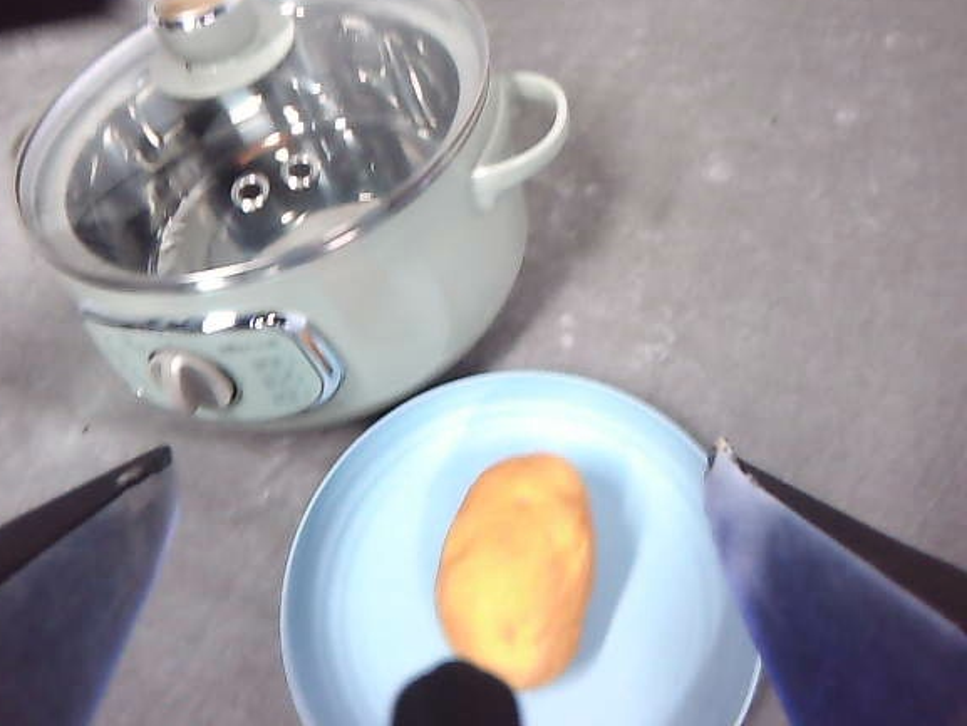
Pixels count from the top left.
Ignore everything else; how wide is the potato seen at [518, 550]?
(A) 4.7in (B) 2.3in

B

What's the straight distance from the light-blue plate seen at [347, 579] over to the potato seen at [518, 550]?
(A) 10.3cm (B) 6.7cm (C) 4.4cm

A

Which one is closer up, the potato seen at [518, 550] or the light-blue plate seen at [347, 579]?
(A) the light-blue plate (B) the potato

B

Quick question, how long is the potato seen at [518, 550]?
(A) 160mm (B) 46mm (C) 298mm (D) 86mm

D

